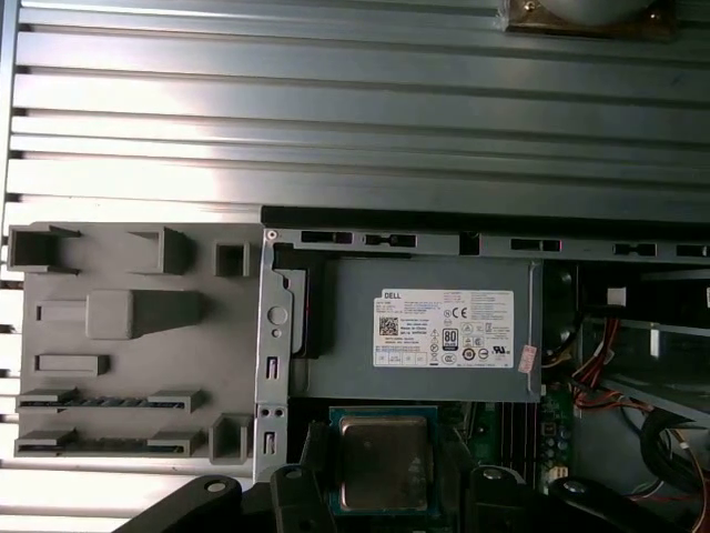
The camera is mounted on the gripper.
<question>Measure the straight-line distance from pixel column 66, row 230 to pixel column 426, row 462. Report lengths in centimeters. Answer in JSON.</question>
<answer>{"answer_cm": 36.8}</answer>
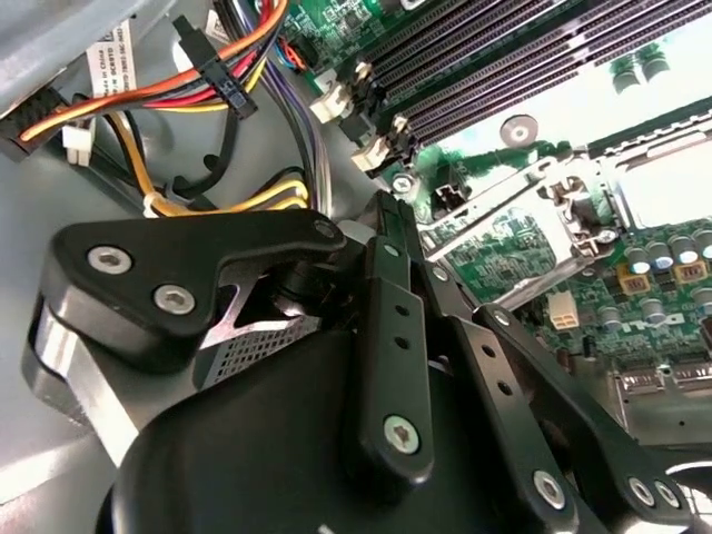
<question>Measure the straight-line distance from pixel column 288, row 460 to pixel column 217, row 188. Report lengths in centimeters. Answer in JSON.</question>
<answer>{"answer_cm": 15.8}</answer>
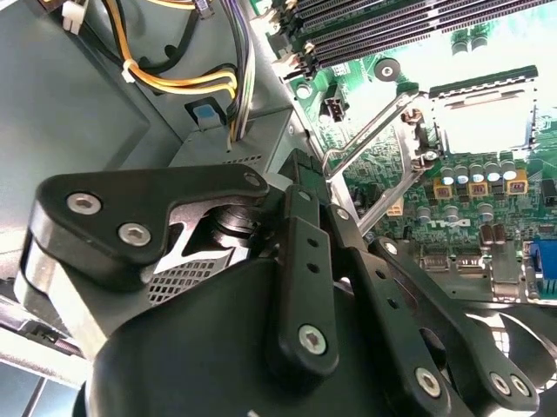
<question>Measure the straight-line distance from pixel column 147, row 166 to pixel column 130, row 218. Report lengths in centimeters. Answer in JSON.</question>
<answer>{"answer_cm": 16.0}</answer>
